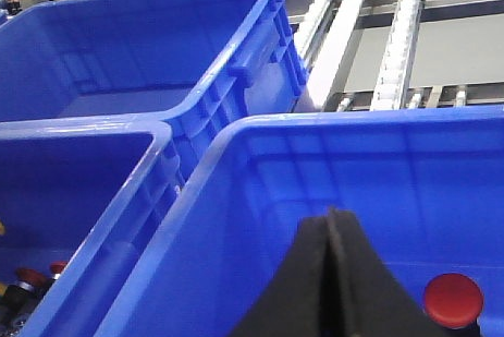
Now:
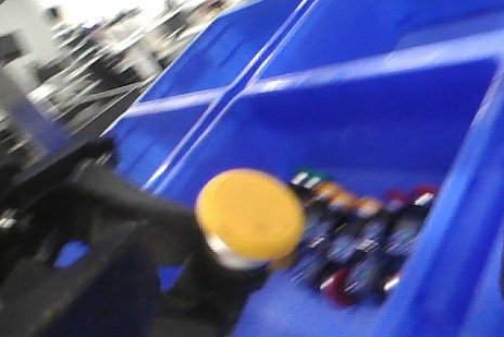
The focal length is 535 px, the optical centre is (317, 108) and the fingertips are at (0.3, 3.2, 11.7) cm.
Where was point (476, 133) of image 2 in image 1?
[114, 207]
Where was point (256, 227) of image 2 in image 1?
out of view
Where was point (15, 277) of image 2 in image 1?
out of view
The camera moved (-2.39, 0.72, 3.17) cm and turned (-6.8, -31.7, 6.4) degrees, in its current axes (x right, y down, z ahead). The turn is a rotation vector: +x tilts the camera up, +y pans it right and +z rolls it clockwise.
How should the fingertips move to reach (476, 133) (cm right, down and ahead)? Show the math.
Match in image 1: (114, 207)
Lens distortion: small
With the camera's turn undone = (114, 207) rotated by (6.8, 31.7, -6.4) degrees = (429, 142)
Parallax in x = 429 - 476 = -47 px
Pixels from centre = 429 - 317 = 112 px
Depth = (focal length * move right - pixels from centre * move ahead) / parallax = (535 * (-2.39) - 112 * 3.17) / (-47) = (-1278.65 - 355.04) / (-47) = -1633.69 / (-47) = 34.8 cm
Right of the camera = (x - centre x) * depth / focal length = (476 - 317) * 34.8 / 535 = 10.3 cm
Down from the camera = (y - centre y) * depth / focal length = (133 - 108) * 34.8 / 535 = 1.6 cm
Offset = (right, down, depth) - fingertips = (10.3, 1.6, 34.8) - (0.3, 3.2, 11.7) = (10.0, -1.6, 23.1) cm
Between the fingers? no
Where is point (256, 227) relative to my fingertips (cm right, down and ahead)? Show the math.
Match in image 1: out of view, so can't triangulate
Depth by eye: about 18.6 cm
Right of the camera = (x - centre x) * depth / focal length = (256 - 317) * 18.6 / 535 = -2.1 cm
Down from the camera = (y - centre y) * depth / focal length = (227 - 108) * 18.6 / 535 = 4.1 cm
Offset = (right, down, depth) - fingertips = (-2.1, 4.1, 18.6) - (0.3, 3.2, 11.7) = (-2.4, 0.9, 6.9) cm
Between the fingers? no
